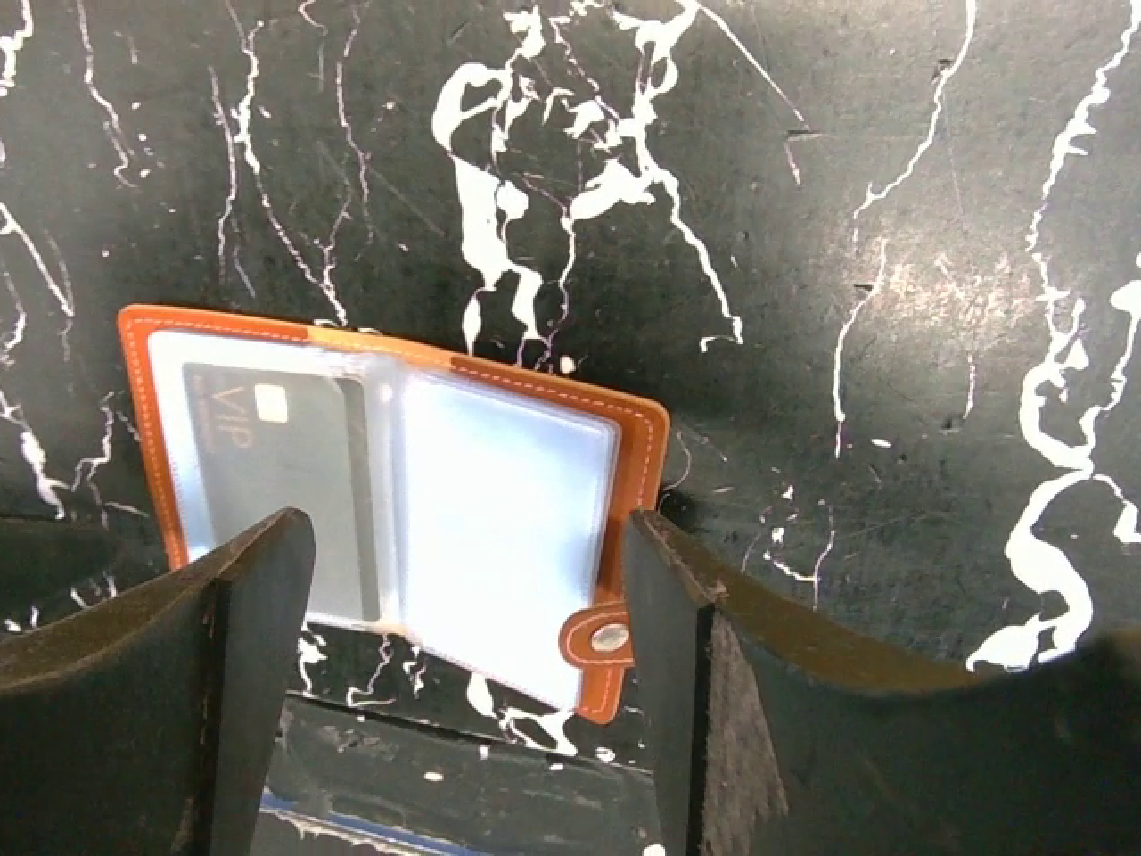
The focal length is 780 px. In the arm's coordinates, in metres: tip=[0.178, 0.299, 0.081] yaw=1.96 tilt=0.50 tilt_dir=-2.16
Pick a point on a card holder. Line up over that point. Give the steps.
Card holder: at (466, 468)
Going straight down, the gripper lands at: (522, 426)
Gap right in the image ~ -0.015 m
Gap up in the image ~ -0.015 m
Image right, in the arm's axes = (cos(yaw), sin(yaw)) = (cos(1.96), sin(1.96)) = (-0.379, 0.925)
Image up, in the arm's axes = (-sin(yaw), cos(yaw)) = (-0.925, -0.379)
Move = gap right * image right + gap up * image up = -0.015 * (-0.379, 0.925) + (-0.015) * (-0.925, -0.379) = (0.020, -0.008) m
Goal = tip + move = (0.178, 0.299) + (0.020, -0.008) = (0.198, 0.291) m
Distance to move = sqrt(0.020**2 + (-0.008)**2) = 0.022 m
Lined up to begin with (within 0.02 m)? 0.022 >= 0.02, so no
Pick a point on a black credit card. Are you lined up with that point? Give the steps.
Black credit card: at (277, 419)
Going straight down, the gripper lands at: (522, 426)
Gap right in the image ~ -0.072 m
Gap up in the image ~ -0.010 m
Image right, in the arm's axes = (cos(yaw), sin(yaw)) = (cos(1.96), sin(1.96)) = (-0.379, 0.925)
Image up, in the arm's axes = (-sin(yaw), cos(yaw)) = (-0.925, -0.379)
Move = gap right * image right + gap up * image up = -0.072 * (-0.379, 0.925) + (-0.010) * (-0.925, -0.379) = (0.037, -0.063) m
Goal = tip + move = (0.178, 0.299) + (0.037, -0.063) = (0.215, 0.236) m
Distance to move = sqrt(0.037**2 + (-0.063)**2) = 0.073 m
Lined up (within 0.02 m)? 0.073 >= 0.02, so no
